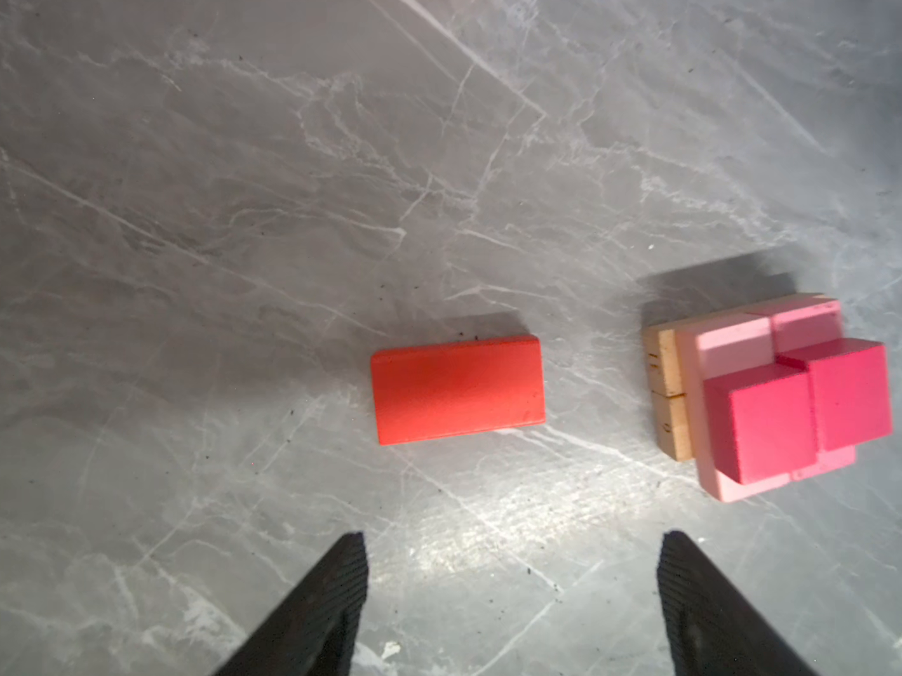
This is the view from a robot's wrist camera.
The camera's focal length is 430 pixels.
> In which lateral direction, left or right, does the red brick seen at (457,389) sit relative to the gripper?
Going by the photo, left.
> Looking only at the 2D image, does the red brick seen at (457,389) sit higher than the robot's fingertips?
Yes.
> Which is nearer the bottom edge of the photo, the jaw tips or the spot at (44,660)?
The spot at (44,660) is closer to the bottom edge than the jaw tips.
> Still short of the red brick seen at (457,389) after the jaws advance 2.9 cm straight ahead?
Yes.
